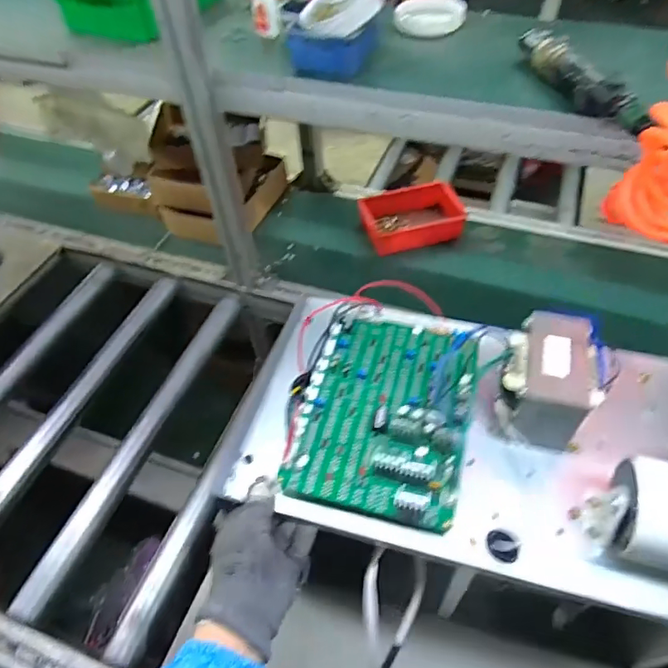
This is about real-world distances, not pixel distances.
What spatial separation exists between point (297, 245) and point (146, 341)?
1.275ft

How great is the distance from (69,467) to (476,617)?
2.457 feet

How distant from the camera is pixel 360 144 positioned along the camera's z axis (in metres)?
1.18

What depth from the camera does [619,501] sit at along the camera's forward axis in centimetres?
40.1

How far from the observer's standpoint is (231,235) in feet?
2.87

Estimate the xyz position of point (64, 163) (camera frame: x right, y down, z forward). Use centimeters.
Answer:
(-79.8, -50.6, 153.3)

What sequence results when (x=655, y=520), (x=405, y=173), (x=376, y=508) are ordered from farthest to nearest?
1. (x=405, y=173)
2. (x=376, y=508)
3. (x=655, y=520)

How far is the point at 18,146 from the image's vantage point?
146.0cm

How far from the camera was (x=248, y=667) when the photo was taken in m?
0.36

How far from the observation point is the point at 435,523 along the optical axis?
440 millimetres

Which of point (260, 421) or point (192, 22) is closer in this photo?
point (260, 421)

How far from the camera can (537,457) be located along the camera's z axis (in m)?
0.47

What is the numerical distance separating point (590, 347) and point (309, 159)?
0.81 meters

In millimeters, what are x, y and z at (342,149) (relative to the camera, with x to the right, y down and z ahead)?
(21, -426, 1169)

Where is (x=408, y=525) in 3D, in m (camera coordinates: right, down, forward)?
(0.065, 0.166, 0.446)

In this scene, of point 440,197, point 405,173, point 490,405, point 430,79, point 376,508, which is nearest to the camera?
point 376,508

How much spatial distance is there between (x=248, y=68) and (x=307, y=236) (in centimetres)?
39.6

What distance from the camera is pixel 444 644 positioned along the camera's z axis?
638 mm

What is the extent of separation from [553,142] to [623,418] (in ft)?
1.10

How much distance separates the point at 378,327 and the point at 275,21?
1.669 ft

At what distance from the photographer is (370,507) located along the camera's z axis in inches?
17.42

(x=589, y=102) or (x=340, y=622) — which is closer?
(x=589, y=102)

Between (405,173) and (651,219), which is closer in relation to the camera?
(651,219)
